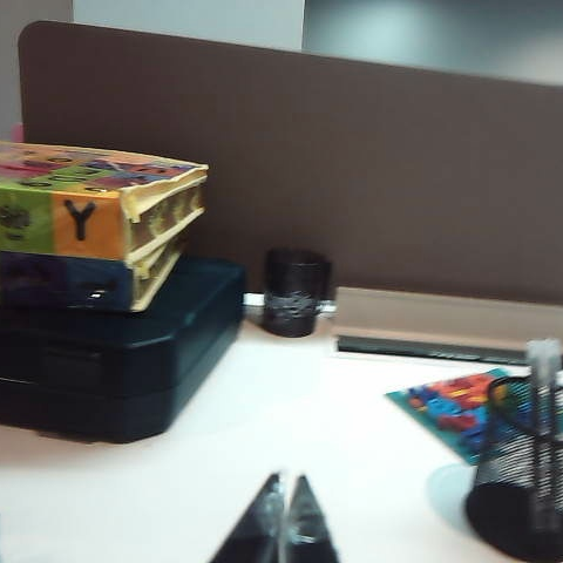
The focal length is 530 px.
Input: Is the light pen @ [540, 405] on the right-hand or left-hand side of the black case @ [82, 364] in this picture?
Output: right
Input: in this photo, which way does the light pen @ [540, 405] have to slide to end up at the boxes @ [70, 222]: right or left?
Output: left
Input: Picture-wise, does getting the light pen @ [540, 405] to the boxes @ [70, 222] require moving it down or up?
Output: up
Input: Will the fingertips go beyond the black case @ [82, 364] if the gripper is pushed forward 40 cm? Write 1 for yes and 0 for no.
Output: 1
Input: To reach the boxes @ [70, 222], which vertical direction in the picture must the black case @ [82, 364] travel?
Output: up
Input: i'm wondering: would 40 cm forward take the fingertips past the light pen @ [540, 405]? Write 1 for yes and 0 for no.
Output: 1
